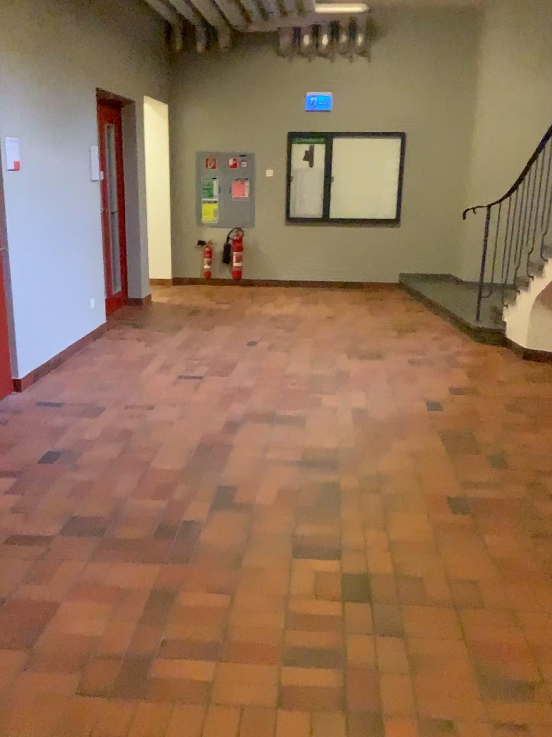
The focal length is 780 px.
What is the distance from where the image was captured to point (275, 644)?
8.42ft

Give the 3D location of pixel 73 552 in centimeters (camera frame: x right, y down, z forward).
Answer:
(-83, 75, 315)

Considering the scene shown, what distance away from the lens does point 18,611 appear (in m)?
2.70

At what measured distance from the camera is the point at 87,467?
4049 mm

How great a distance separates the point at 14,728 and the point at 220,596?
35.8 inches

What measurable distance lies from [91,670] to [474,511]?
1930mm

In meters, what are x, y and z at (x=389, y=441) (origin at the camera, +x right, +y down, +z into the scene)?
(0.66, 0.42, 4.51)

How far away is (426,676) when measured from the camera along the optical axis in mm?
2400

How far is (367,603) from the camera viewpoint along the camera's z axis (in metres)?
2.82

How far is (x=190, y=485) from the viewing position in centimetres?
385

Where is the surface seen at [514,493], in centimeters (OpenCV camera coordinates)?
(116, 61, 381)

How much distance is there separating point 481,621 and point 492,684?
352 mm

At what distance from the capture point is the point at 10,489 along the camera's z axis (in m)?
3.74

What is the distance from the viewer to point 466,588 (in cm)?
292

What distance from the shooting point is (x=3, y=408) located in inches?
194

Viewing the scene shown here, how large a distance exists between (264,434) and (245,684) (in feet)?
7.65
